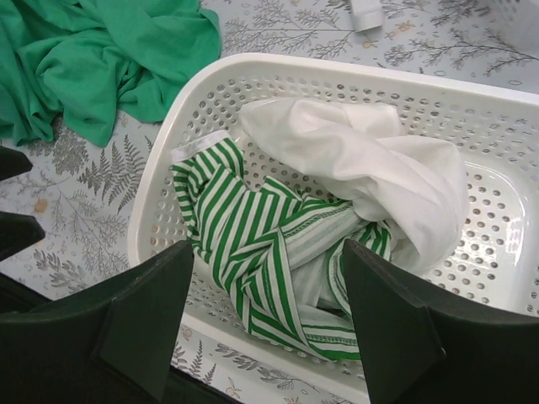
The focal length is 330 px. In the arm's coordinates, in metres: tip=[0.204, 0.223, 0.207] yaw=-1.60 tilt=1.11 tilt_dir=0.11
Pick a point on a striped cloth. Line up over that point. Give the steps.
Striped cloth: at (270, 241)
Going straight down, the gripper lands at: (304, 260)
Error right in the picture ≈ -0.025 m
Error up in the picture ≈ 0.014 m
Picture right, in the arm's axes = (cos(yaw), sin(yaw)) = (cos(-1.60), sin(-1.60)) = (-0.029, -1.000)
Picture up, in the arm's axes = (-sin(yaw), cos(yaw)) = (1.000, -0.029)
Move = error right × picture right + error up × picture up = -0.025 × (-0.029, -1.000) + 0.014 × (1.000, -0.029) = (0.015, 0.025) m
New position = tip + move = (0.204, 0.223) + (0.015, 0.025) = (0.219, 0.248) m
Distance to move = √(0.015² + 0.025²) = 0.029 m
Lined up before moving (within 0.02 m)? 0.029 ≥ 0.02, so no
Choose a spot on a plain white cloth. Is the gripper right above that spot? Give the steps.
Plain white cloth: at (401, 180)
Going straight down, the gripper lands at: (304, 260)
Error right in the picture ≈ 0.070 m
Error up in the picture ≈ 0.053 m
Picture right, in the arm's axes = (cos(yaw), sin(yaw)) = (cos(-1.60), sin(-1.60)) = (-0.029, -1.000)
Picture up, in the arm's axes = (-sin(yaw), cos(yaw)) = (1.000, -0.029)
Move = error right × picture right + error up × picture up = 0.070 × (-0.029, -1.000) + 0.053 × (1.000, -0.029) = (0.051, -0.072) m
New position = tip + move = (0.204, 0.223) + (0.051, -0.072) = (0.255, 0.151) m
Distance to move = √(0.051² + (-0.072)²) = 0.088 m
Lined up (within 0.02 m)? 0.088 ≥ 0.02, so no
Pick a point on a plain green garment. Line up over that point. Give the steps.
Plain green garment: at (82, 59)
Going straight down, the gripper lands at: (304, 260)
Error right in the picture ≈ -0.270 m
Error up in the picture ≈ 0.246 m
Picture right, in the arm's axes = (cos(yaw), sin(yaw)) = (cos(-1.60), sin(-1.60)) = (-0.029, -1.000)
Picture up, in the arm's axes = (-sin(yaw), cos(yaw)) = (1.000, -0.029)
Move = error right × picture right + error up × picture up = -0.270 × (-0.029, -1.000) + 0.246 × (1.000, -0.029) = (0.254, 0.263) m
New position = tip + move = (0.204, 0.223) + (0.254, 0.263) = (0.458, 0.486) m
Distance to move = √(0.254² + 0.263²) = 0.366 m
Lined up before moving (within 0.02 m)? 0.366 ≥ 0.02, so no
